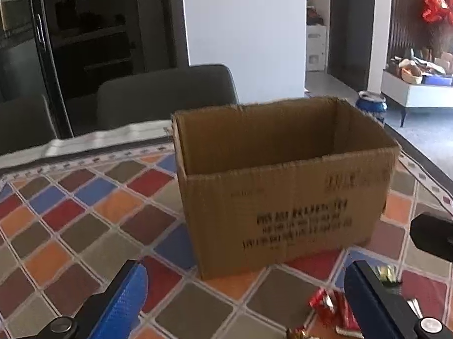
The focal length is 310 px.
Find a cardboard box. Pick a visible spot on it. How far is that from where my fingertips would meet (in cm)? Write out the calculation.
Where the fingertips would meet: pixel (244, 263), depth ~ 13.1 cm
Cardboard box: pixel (277, 181), depth ~ 27.4 cm
Ahead = object depth - fingertip depth = 27.4 - 13.1 = 14.3 cm
Right of the fingertips ~ 3.0 cm
Down from the fingertips ~ -3.7 cm
Total distance = sqrt(ahead**2 + right**2 + down**2) = sqrt(14.3**2 + 3.0**2 + (-3.7)**2) = 15.1 cm
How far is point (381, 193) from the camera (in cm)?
32.2
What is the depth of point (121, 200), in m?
0.475
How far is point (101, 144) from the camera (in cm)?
64.6
